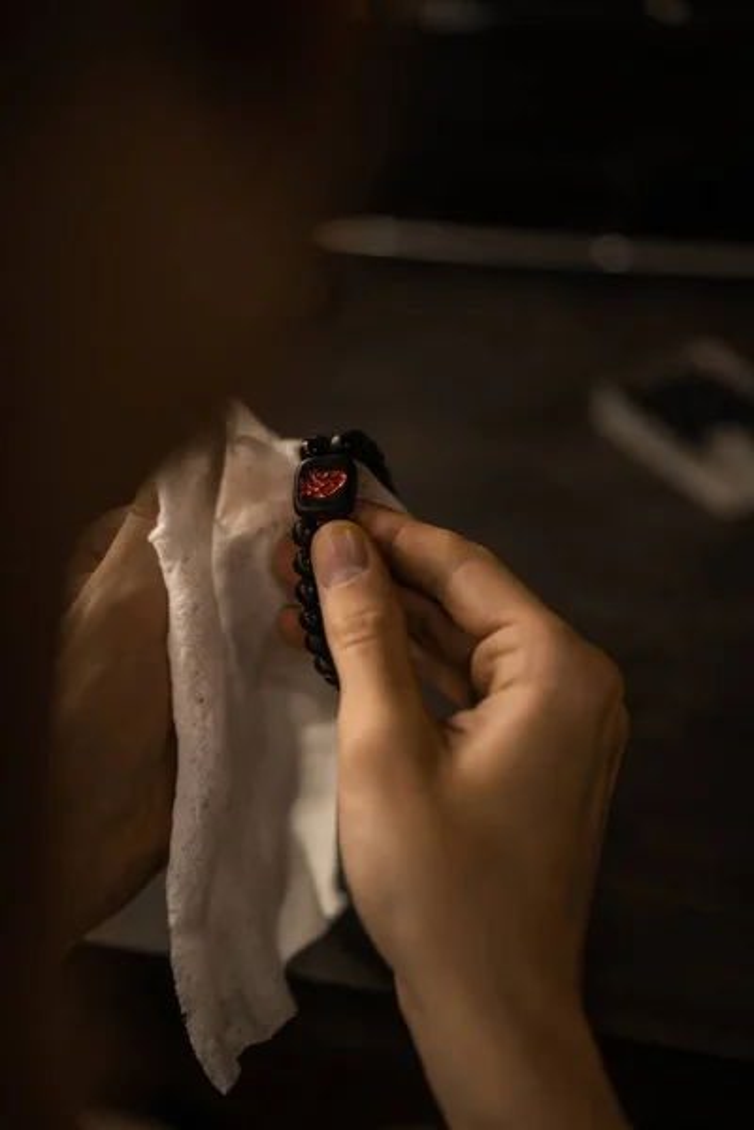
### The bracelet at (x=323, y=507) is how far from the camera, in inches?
Roughly 22.5in.

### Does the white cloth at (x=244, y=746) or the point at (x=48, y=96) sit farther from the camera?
It would be the white cloth at (x=244, y=746).

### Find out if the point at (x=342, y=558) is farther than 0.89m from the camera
no

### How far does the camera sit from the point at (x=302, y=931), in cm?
65.1cm from the camera.

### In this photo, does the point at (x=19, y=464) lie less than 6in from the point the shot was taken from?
no

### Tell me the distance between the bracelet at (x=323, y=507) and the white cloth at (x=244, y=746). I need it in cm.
approx 9.3cm

